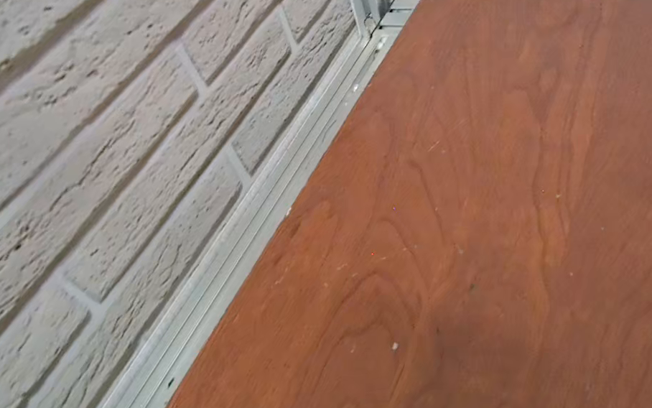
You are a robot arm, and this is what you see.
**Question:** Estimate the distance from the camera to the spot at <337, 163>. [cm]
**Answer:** Somewhere near 37.5 cm.

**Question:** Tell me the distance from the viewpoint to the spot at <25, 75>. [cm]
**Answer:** 27.2 cm, roughly.

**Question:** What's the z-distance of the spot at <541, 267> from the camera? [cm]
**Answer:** Somewhere near 26.7 cm.

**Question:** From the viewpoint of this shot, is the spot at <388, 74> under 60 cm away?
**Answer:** Yes

